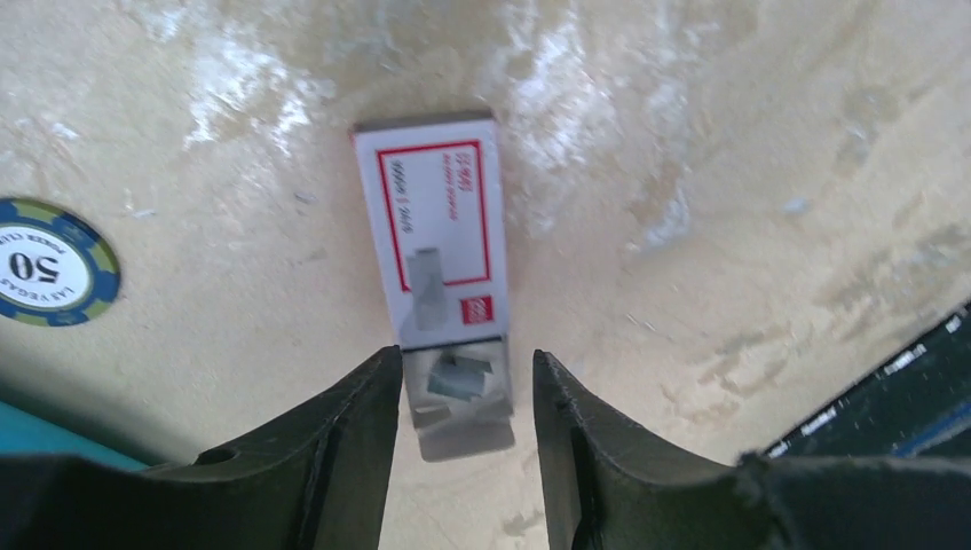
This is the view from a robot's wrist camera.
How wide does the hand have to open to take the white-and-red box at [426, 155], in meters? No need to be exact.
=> I'd estimate 0.04 m.
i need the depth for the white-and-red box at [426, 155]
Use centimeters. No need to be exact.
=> Close to 13 cm.
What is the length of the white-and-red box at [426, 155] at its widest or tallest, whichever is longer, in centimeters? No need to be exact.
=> It measures roughly 7 cm.
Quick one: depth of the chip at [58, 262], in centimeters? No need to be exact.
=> That's 14 cm.
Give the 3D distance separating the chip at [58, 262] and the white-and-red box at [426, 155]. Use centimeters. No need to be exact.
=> Approximately 11 cm.
